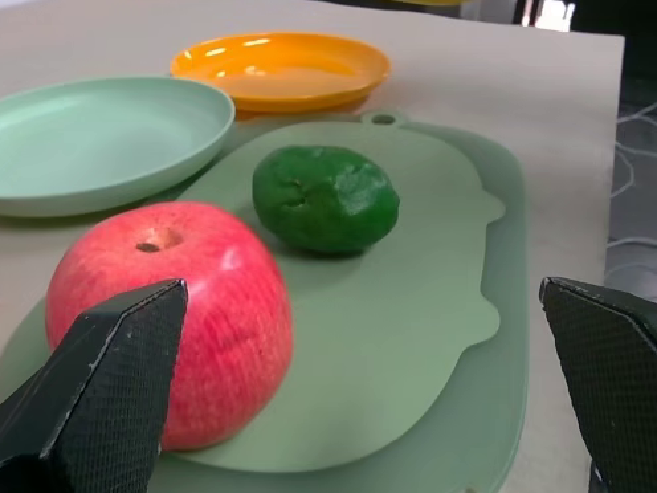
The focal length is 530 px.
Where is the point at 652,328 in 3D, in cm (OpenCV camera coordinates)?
(4.5, 1.1, 7.3)

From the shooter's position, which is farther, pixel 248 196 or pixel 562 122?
pixel 562 122

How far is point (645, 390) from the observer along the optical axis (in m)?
0.071

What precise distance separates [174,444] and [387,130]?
28.6 cm

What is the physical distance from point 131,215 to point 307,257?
10.6cm

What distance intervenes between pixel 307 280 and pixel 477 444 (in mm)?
104

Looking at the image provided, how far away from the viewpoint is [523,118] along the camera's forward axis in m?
0.421

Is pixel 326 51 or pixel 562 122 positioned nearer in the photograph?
pixel 562 122

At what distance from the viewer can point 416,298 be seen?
0.238 m

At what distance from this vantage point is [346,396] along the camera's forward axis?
19.2 centimetres

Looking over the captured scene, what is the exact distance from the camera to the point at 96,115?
39.4 cm

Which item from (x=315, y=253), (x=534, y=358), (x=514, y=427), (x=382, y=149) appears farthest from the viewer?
(x=382, y=149)

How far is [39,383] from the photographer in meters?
0.064

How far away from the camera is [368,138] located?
1.227 ft

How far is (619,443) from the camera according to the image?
3.07 inches

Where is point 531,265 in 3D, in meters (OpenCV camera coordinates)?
(0.102, 0.010, 0.265)

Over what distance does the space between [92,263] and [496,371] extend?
0.499 feet

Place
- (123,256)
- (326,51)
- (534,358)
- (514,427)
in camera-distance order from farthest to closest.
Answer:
(326,51), (534,358), (514,427), (123,256)

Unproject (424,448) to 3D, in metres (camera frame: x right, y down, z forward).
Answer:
(0.033, 0.069, 0.178)

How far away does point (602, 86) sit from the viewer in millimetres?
501

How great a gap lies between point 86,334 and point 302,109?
1.168 feet

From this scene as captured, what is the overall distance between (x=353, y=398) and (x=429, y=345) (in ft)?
0.140

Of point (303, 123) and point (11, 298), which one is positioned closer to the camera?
point (11, 298)
